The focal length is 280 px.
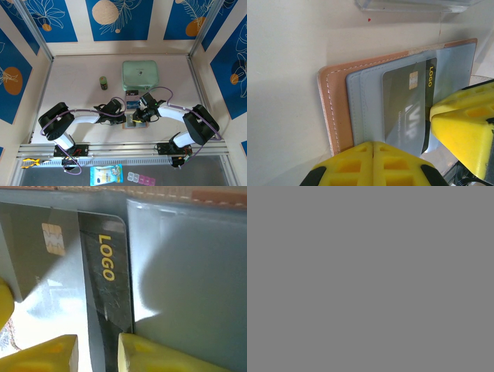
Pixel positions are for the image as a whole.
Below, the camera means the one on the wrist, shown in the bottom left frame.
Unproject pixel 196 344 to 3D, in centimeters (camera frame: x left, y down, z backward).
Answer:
(-2.1, 1.8, -8.4)

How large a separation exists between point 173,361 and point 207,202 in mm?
41

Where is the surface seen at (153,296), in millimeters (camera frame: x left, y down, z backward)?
(-8, 5, -82)

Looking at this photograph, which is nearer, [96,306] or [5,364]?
[5,364]

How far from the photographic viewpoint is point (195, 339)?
83 millimetres

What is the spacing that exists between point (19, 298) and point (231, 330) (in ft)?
0.298

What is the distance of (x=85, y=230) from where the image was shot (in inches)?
3.26

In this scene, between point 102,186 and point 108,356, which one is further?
point 108,356

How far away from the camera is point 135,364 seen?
7.3 cm

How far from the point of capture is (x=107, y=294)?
89 mm

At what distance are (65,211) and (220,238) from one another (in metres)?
0.046

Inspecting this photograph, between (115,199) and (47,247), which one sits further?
(47,247)

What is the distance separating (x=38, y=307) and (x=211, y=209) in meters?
0.086

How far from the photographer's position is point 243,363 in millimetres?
79

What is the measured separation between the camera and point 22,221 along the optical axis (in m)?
0.097

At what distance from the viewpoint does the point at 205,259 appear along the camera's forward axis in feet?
0.224

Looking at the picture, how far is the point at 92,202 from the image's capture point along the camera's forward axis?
77 mm
